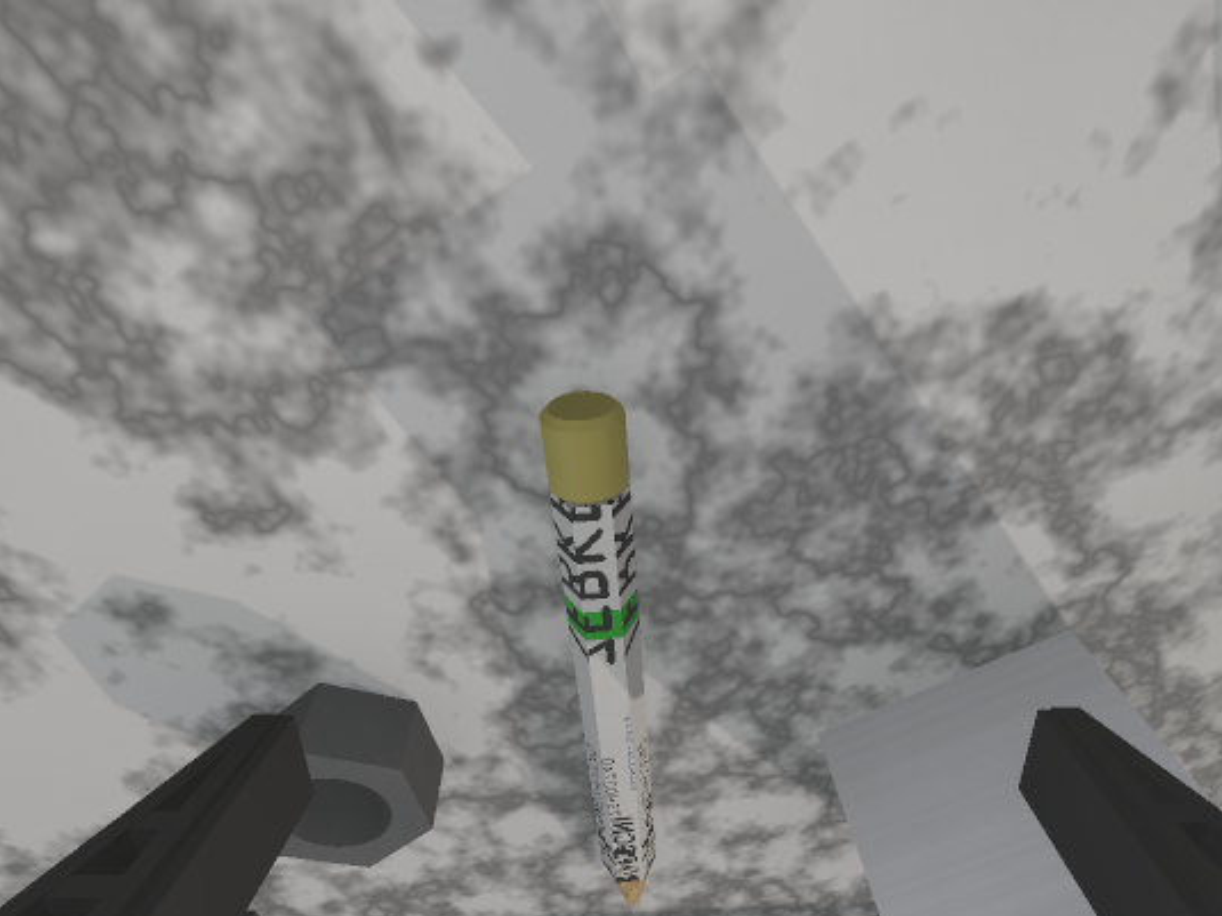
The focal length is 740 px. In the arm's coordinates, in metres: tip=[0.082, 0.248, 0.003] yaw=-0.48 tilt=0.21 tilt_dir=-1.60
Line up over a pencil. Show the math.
Pencil: pixel (604, 620)
Spot straight below the gripper: (647, 613)
Error right in the image ≈ -0.006 m
Error up in the image ≈ 0.008 m
Image right, in the arm's axes = (cos(yaw), sin(yaw)) = (cos(-0.48), sin(-0.48)) = (0.887, -0.462)
Image up, in the arm's axes = (-sin(yaw), cos(yaw)) = (0.462, 0.887)
Move = error right × image right + error up × image up = -0.006 × (0.887, -0.462) + 0.008 × (0.462, 0.887) = (-0.002, 0.010) m
Goal = tip + move = (0.082, 0.248) + (-0.002, 0.010) = (0.080, 0.258) m
Distance to move = √((-0.002)² + 0.010²) = 0.010 m
Lined up before moving (within 0.02 m)? 0.010 < 0.02, so yes
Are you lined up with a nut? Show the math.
Nut: pixel (371, 757)
Spot straight below the gripper: (647, 613)
Error right in the image ≈ -0.042 m
Error up in the image ≈ -0.013 m
Image right, in the arm's axes = (cos(yaw), sin(yaw)) = (cos(-0.48), sin(-0.48)) = (0.887, -0.462)
Image up, in the arm's axes = (-sin(yaw), cos(yaw)) = (0.462, 0.887)
Move = error right × image right + error up × image up = -0.042 × (0.887, -0.462) + (-0.013) × (0.462, 0.887) = (-0.043, 0.008) m
Goal = tip + move = (0.082, 0.248) + (-0.043, 0.008) = (0.039, 0.256) m
Distance to move = √((-0.043)² + 0.008²) = 0.044 m
Lined up (within 0.02 m)? 0.044 ≥ 0.02, so no
